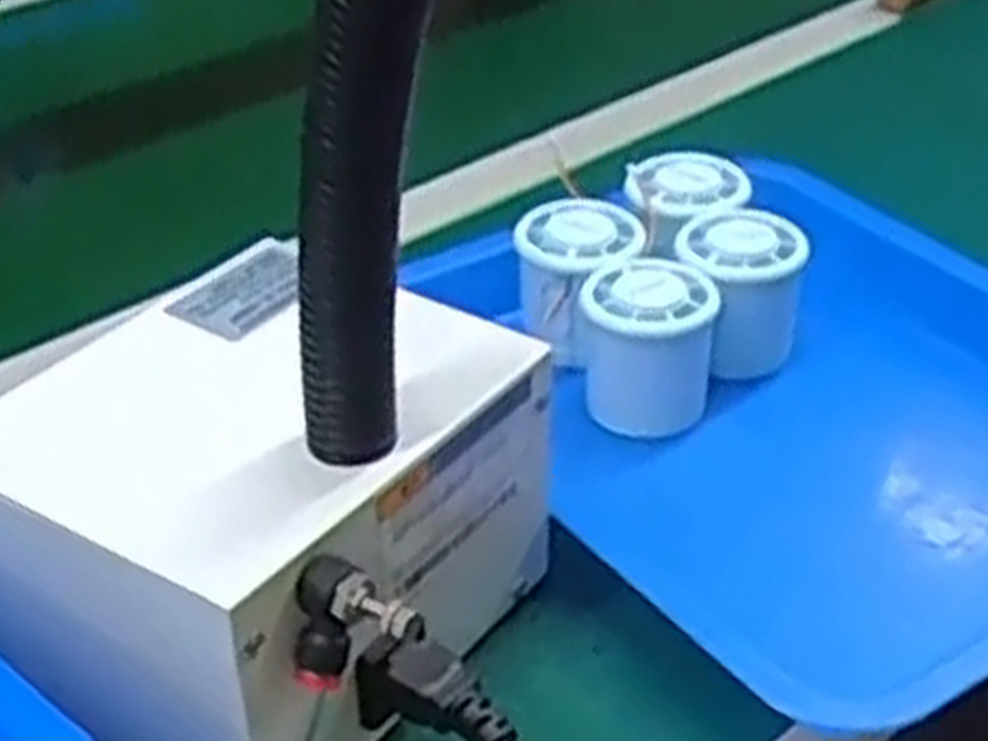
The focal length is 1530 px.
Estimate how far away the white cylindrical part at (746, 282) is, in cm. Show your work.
Endpoints: (741, 207), (741, 381)
Actual span ≈ 7.6 cm
Apparent span = 381 - 207 = 174 px
Depth = focal length × actual span / apparent span = 1530 × 7.6 / 174 = 66.8 cm
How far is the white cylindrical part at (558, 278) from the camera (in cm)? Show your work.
Endpoints: (579, 197), (579, 368)
Actual span ≈ 7.5 cm
Apparent span = 368 - 197 = 171 px
Depth = focal length × actual span / apparent span = 1530 × 7.5 / 171 = 67.1 cm
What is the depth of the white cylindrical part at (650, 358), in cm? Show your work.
Endpoints: (649, 256), (649, 440)
Actual span ≈ 7.7 cm
Apparent span = 440 - 256 = 184 px
Depth = focal length × actual span / apparent span = 1530 × 7.7 / 184 = 64.0 cm
